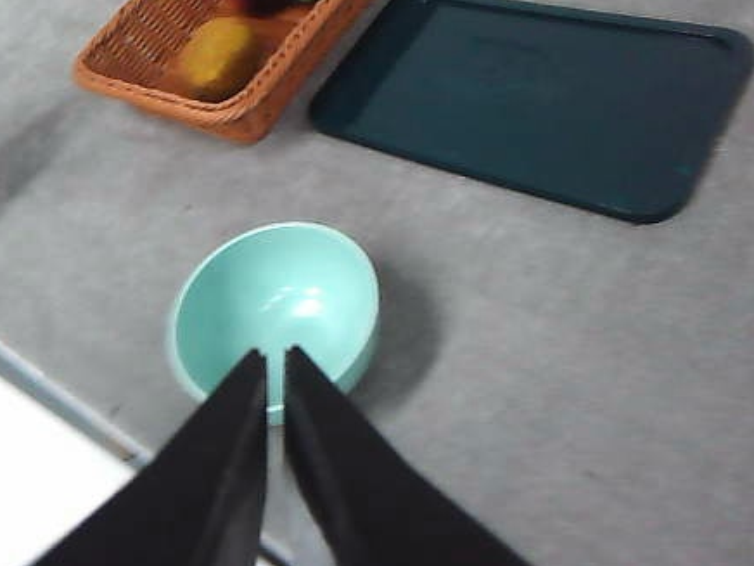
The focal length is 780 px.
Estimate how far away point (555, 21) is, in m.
0.575
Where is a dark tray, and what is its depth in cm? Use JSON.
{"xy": [535, 99], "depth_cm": 53.4}
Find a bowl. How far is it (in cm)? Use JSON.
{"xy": [275, 305], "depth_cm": 48.2}
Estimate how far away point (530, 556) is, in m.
0.362
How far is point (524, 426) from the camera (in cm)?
40.0
